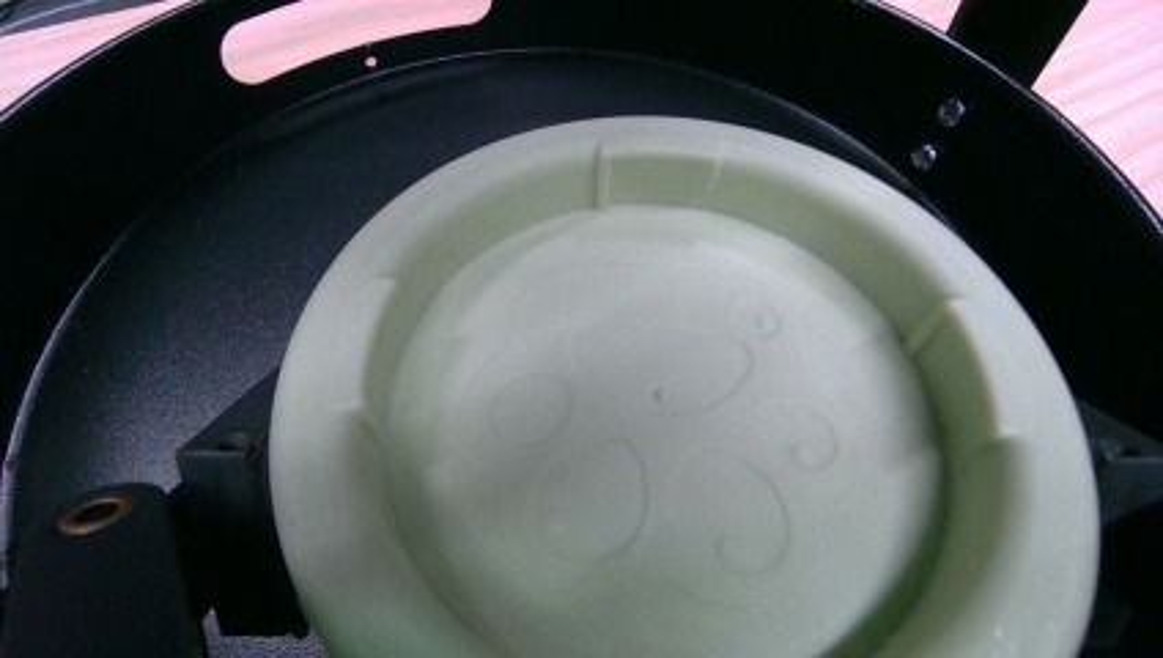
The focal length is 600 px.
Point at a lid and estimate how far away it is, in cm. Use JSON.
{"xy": [676, 429], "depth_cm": 7.4}
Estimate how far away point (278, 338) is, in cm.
15.0
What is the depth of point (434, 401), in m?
0.08
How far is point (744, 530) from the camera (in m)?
0.07
